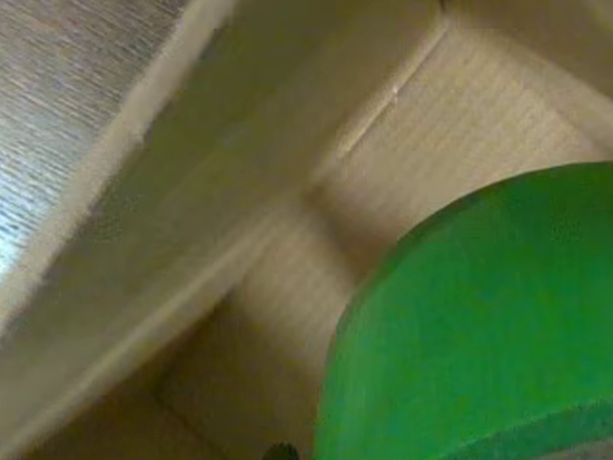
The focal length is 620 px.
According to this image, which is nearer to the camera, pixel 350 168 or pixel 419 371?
pixel 419 371

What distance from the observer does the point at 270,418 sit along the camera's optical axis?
17.7cm

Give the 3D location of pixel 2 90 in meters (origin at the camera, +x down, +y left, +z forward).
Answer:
(-0.041, 0.090, 0.188)

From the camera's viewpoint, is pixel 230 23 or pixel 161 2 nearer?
pixel 230 23

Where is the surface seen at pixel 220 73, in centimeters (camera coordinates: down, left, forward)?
(-1.8, 1.0, 7.2)

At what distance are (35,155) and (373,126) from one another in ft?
0.333

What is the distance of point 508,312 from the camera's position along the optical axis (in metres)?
0.067

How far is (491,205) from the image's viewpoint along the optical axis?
0.288ft

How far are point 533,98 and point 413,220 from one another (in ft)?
0.138

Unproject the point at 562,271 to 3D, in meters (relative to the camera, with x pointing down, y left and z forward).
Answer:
(0.005, -0.029, 0.068)

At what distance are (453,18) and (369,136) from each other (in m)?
0.035

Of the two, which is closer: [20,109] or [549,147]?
[549,147]

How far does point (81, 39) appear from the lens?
0.590ft

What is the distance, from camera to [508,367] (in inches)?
2.37

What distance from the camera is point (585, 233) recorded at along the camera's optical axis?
0.073 m

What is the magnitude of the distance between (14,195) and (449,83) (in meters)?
0.132

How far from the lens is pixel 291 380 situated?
0.571 ft

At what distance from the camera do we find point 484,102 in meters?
0.153

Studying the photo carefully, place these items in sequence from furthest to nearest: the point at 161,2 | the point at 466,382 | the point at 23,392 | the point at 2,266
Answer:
1. the point at 2,266
2. the point at 161,2
3. the point at 23,392
4. the point at 466,382

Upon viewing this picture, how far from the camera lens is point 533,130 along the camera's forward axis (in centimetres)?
15.1

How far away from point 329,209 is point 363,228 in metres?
0.011

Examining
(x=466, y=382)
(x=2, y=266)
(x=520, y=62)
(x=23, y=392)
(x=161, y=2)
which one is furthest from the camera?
(x=2, y=266)

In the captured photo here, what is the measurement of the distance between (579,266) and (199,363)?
0.134m
